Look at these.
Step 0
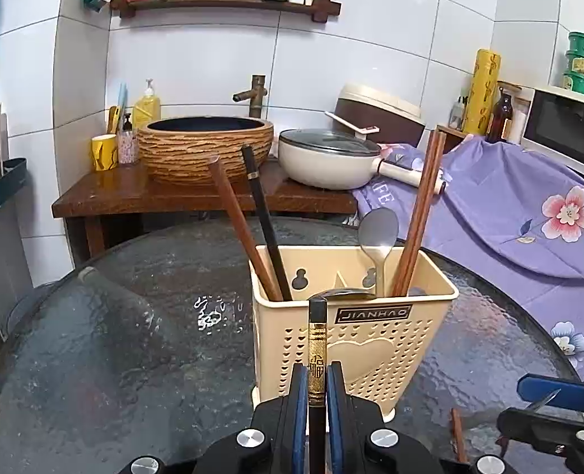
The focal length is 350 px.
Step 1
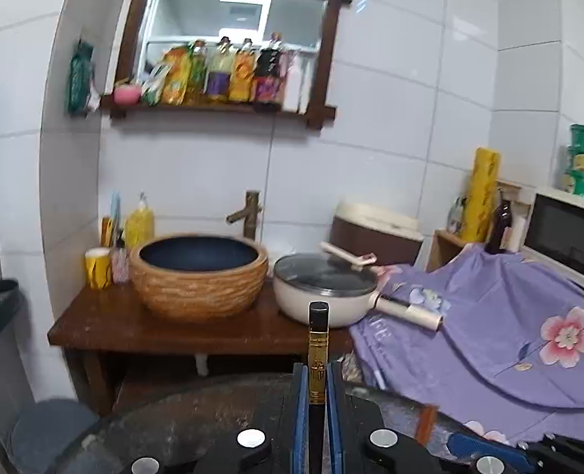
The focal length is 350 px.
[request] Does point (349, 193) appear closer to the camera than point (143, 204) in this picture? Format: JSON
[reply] {"answer": false}
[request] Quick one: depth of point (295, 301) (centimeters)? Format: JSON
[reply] {"answer_cm": 83.2}
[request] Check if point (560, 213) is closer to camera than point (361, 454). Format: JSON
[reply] {"answer": false}
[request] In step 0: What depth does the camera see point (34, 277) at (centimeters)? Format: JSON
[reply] {"answer_cm": 84.1}
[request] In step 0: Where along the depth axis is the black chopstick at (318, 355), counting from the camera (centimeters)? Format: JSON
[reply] {"answer_cm": 11.5}
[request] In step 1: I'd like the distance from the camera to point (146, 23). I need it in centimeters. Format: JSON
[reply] {"answer_cm": 94.3}
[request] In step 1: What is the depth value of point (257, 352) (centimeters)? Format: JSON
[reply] {"answer_cm": 78.2}
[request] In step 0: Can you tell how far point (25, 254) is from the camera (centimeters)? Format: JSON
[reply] {"answer_cm": 80.4}
